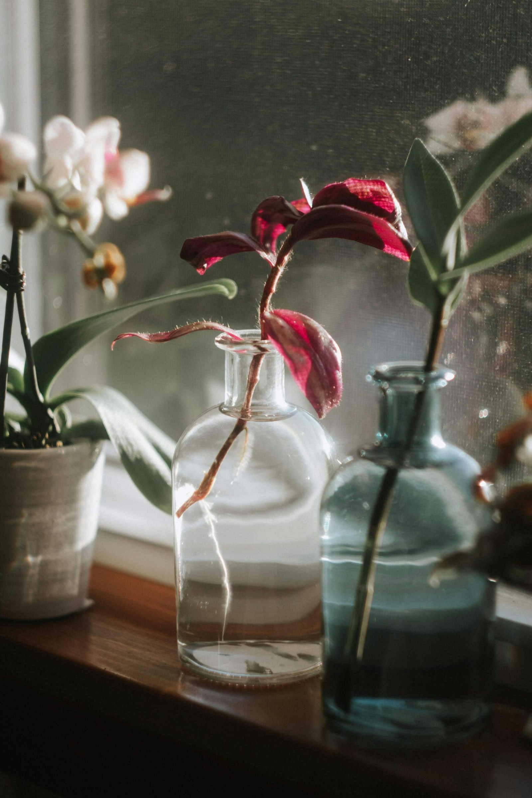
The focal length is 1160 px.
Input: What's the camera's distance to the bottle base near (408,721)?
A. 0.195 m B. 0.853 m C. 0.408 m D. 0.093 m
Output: C
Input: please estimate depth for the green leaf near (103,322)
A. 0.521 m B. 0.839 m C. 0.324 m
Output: A
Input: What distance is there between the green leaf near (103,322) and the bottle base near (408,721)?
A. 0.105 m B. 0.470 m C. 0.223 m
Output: C
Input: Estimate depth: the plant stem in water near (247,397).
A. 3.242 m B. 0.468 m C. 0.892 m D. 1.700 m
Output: B
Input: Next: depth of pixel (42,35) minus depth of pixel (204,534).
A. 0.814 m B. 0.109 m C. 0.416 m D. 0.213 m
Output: D
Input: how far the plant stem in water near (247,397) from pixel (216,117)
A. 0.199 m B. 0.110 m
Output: A
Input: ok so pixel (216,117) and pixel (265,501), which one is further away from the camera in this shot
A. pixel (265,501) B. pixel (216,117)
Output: B
